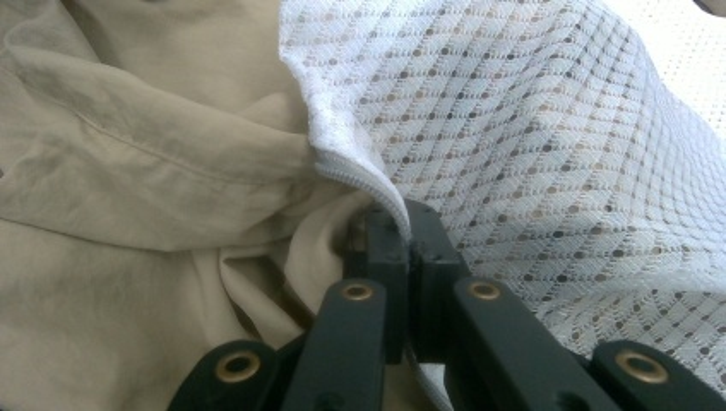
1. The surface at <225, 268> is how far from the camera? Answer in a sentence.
Seen from the camera, the surface at <225, 268> lies at a depth of 0.12 m.
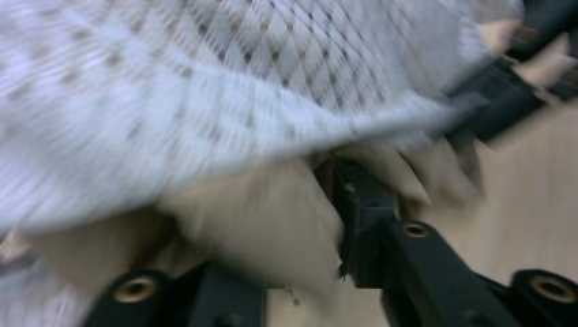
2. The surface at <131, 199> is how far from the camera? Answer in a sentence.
Seen from the camera, the surface at <131, 199> lies at a depth of 0.06 m.
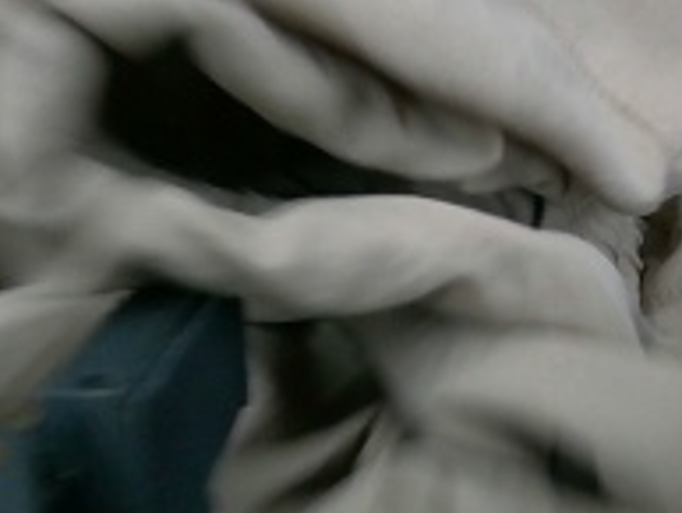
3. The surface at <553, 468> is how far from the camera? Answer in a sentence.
Seen from the camera, the surface at <553, 468> lies at a depth of 0.09 m.
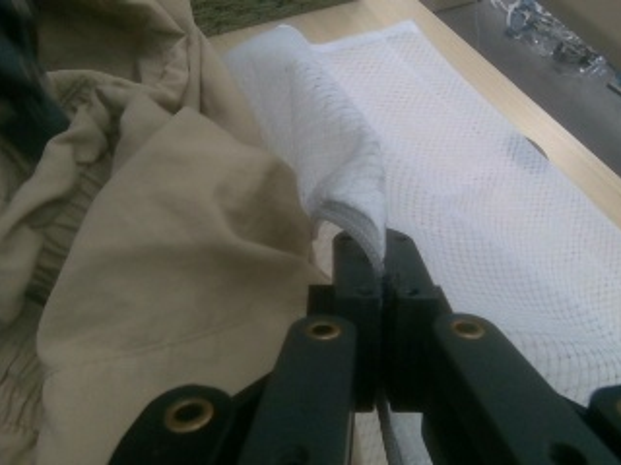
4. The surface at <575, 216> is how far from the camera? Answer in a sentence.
Seen from the camera, the surface at <575, 216> lies at a depth of 0.37 m.
